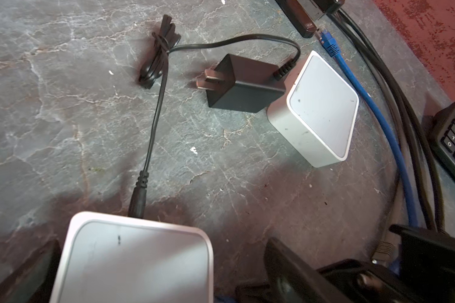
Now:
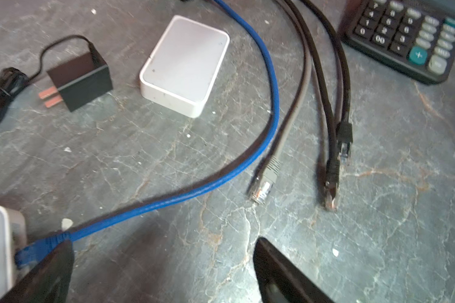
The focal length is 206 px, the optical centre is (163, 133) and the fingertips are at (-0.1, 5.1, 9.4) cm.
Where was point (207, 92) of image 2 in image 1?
[346, 150]
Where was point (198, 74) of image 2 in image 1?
[335, 125]
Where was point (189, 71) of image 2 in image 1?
[329, 118]
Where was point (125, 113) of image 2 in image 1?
[252, 133]
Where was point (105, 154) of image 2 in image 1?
[233, 172]
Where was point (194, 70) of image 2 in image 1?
[331, 118]
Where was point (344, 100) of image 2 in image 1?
[436, 206]
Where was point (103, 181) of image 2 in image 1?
[230, 207]
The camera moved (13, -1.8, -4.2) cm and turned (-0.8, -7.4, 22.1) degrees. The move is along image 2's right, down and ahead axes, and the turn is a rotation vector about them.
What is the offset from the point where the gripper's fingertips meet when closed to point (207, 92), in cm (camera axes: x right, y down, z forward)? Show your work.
Match in image 1: (346, 150)
Lens distortion: small
Without the rotation = (346, 150) rotated by (0.8, 7.4, -22.1) degrees = (391, 64)
Parallax in x = 391 - 207 = 184 px
Pixels from centre = 391 - 163 = 228 px
Depth = (focal length · move right - pixels from centre · move ahead) / parallax = (206 · 13 - 228 · (-4.2)) / 184 = (2678 - (-957.6)) / 184 = 3635.6 / 184 = 19.8 cm
Right of the camera ≈ 4.3 cm
Down from the camera ≈ -3.6 cm
From the fingertips = (right, down, depth) - fingertips = (4.3, -3.6, 19.8) - (-0.1, 5.1, 9.4) = (4.4, -8.7, 10.4) cm
Between the fingers? no
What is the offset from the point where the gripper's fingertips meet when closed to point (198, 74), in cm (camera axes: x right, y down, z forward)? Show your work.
Match in image 1: (335, 125)
Lens distortion: small
Without the rotation = (335, 125) rotated by (0.8, 7.4, -22.1) degrees = (367, 43)
Parallax in x = 367 - 198 = 169 px
Pixels from centre = 367 - 163 = 204 px
Depth = (focal length · move right - pixels from centre · move ahead) / parallax = (206 · 13 - 204 · (-4.2)) / 169 = (2678 - (-856.8)) / 169 = 3534.8 / 169 = 20.9 cm
Right of the camera ≈ 3.6 cm
Down from the camera ≈ -5.6 cm
From the fingertips = (right, down, depth) - fingertips = (3.6, -5.6, 20.9) - (-0.1, 5.1, 9.4) = (3.7, -10.7, 11.5) cm
Between the fingers? no
